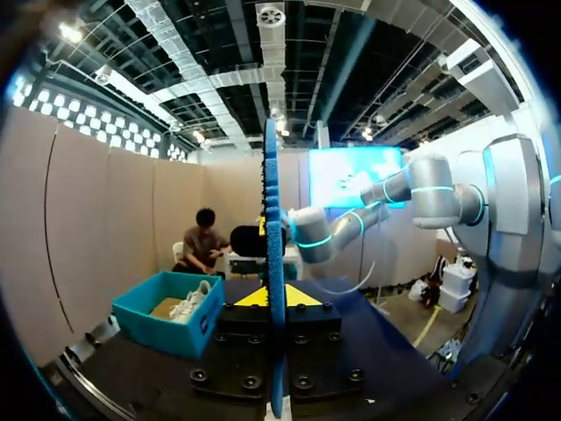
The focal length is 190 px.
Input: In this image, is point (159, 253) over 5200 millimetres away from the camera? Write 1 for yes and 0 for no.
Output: 0
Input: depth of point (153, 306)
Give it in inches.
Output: Approximately 22.9 inches.
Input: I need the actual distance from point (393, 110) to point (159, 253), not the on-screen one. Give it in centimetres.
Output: Approximately 721.9 centimetres.
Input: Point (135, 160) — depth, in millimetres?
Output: I'd say 1640 millimetres.
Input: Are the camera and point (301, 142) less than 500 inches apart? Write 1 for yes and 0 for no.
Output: 1
